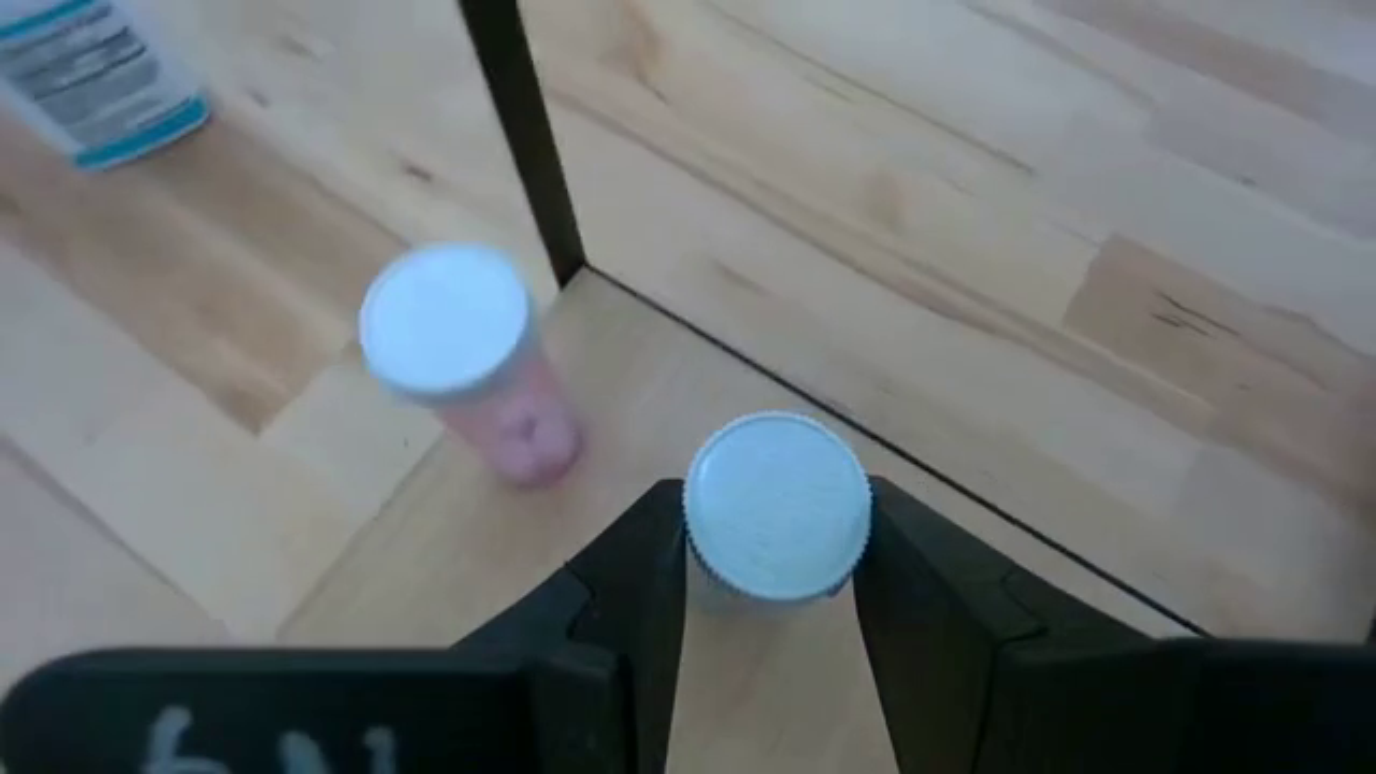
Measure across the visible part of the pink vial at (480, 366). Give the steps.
Physical size ≈ 2.2 cm
Endpoints: (406, 394), (541, 344)
Apparent size = √((541 - 406)² + (394 - 344)²) = 144 px
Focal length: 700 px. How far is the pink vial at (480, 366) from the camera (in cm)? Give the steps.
Distance from the camera = focal length · physical size / apparent size = 700 · 2.2 / 144 = 10.7 cm
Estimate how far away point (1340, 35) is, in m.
0.268
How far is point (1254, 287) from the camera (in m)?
0.227
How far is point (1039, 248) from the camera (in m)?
0.234
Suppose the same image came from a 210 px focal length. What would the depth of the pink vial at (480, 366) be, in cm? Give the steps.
Distance from the camera = focal length · physical size / apparent size = 210 · 2.2 / 144 = 3.2 cm
